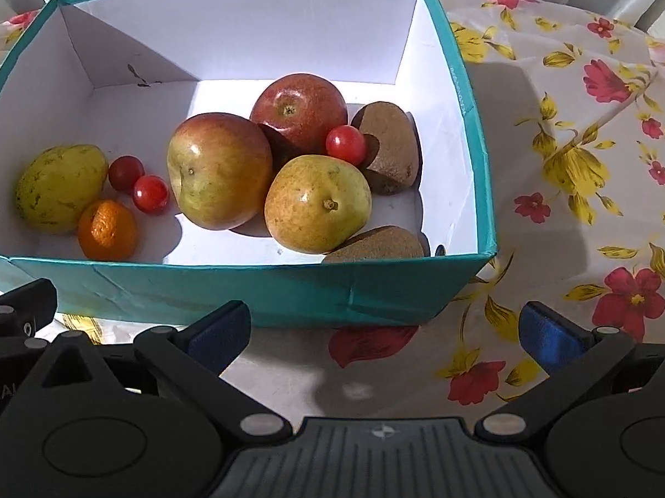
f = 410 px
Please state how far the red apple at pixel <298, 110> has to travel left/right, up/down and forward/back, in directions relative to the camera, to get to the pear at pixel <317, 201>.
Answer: Right by 2.0 centimetres, down by 5.7 centimetres and back by 4.4 centimetres.
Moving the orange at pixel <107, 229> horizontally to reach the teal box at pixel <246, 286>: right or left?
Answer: Right.
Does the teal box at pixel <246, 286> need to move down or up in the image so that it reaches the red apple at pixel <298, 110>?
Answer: Up.
